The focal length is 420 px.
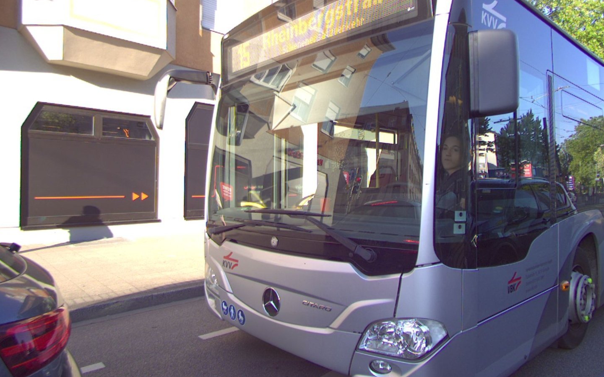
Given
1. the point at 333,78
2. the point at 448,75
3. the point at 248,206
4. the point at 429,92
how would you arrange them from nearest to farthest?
the point at 429,92 → the point at 448,75 → the point at 333,78 → the point at 248,206

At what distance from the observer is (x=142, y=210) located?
9.52 m

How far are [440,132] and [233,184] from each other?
2.29 m

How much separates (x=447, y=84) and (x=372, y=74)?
63 centimetres

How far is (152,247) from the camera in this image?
7.84 meters

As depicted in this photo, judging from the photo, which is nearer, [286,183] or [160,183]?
[286,183]

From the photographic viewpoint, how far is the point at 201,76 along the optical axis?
3.91 metres

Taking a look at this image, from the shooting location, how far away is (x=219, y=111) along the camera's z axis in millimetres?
3951

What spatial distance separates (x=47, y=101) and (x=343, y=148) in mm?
7084

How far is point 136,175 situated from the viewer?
9453mm

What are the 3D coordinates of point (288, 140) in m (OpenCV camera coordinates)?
(-0.16, -0.53, 4.77)

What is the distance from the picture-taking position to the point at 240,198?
4.25 meters

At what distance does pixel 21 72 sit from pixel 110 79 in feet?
5.77

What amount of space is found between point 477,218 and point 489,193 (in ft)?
1.97

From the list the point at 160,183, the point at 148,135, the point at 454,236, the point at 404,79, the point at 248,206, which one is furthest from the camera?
the point at 148,135

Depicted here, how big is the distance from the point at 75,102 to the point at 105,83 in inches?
31.3

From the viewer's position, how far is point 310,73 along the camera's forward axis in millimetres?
3201

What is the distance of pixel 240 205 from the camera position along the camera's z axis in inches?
151

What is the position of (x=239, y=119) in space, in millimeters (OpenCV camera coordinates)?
(-636, -676, 4192)

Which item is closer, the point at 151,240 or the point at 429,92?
the point at 429,92

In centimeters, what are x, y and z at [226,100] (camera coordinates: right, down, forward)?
(-74, -82, 399)

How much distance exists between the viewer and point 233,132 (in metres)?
4.04

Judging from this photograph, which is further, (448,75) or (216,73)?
(216,73)
